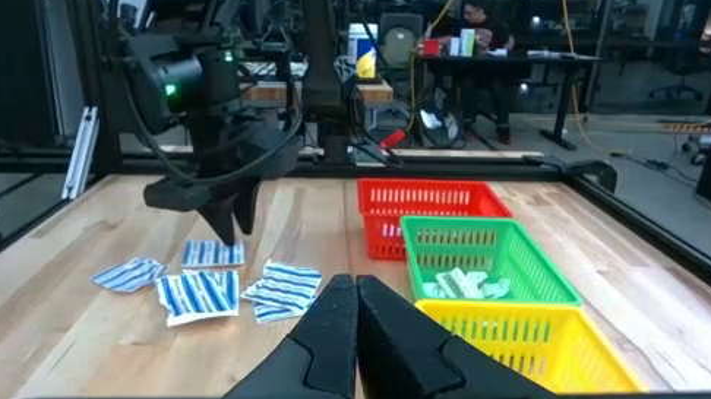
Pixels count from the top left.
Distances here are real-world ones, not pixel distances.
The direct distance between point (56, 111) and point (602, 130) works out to 476.0cm.
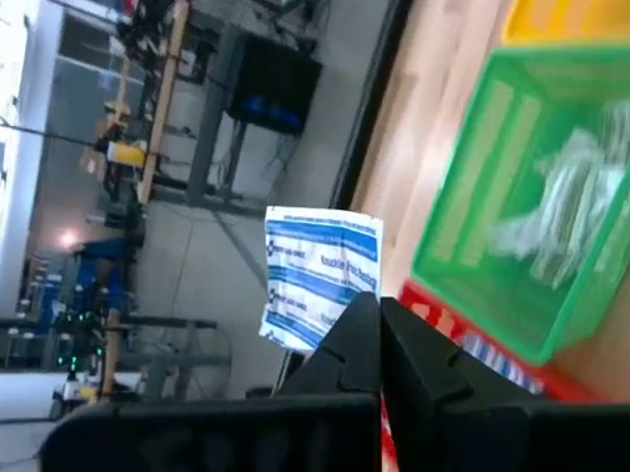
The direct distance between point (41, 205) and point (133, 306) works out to 108.5cm.
